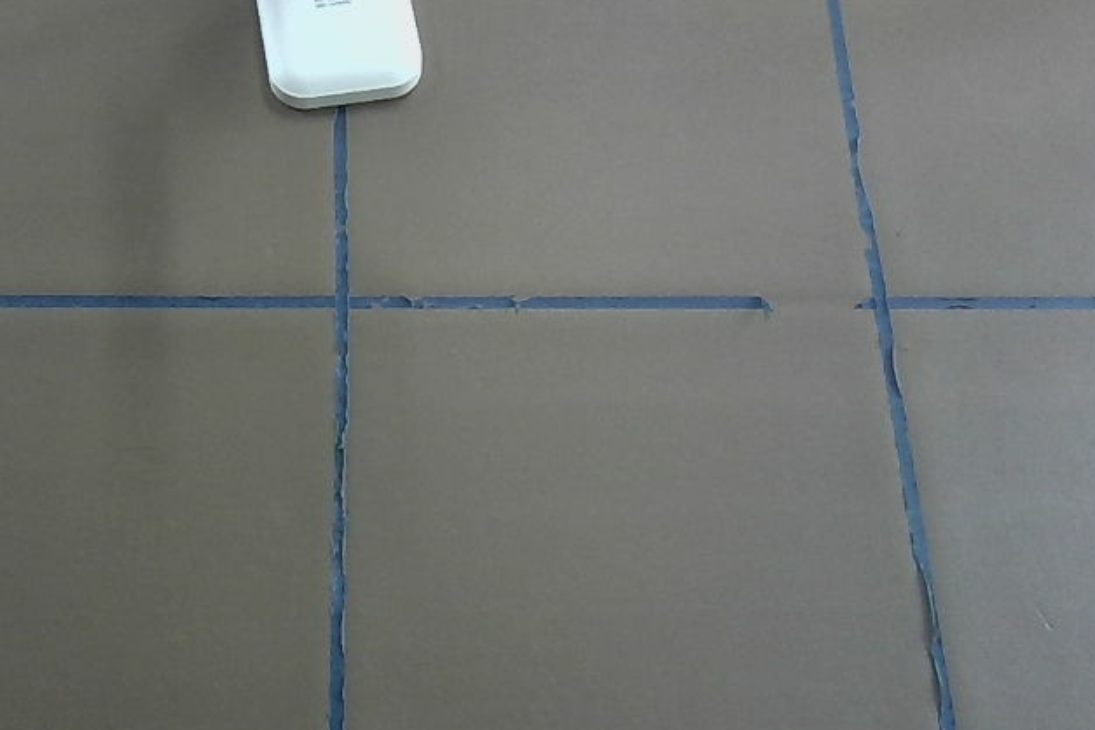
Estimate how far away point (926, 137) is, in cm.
95.5
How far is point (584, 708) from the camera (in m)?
0.79
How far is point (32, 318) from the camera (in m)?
0.90
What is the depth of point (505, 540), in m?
0.83
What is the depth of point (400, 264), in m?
0.91
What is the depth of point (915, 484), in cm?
85.4
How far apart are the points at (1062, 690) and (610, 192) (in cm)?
46.9
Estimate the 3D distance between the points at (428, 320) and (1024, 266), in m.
0.45
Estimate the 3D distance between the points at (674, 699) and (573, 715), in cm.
6.8
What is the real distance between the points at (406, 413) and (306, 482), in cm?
8.8
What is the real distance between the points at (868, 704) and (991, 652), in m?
0.10
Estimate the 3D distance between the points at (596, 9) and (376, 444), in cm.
42.2
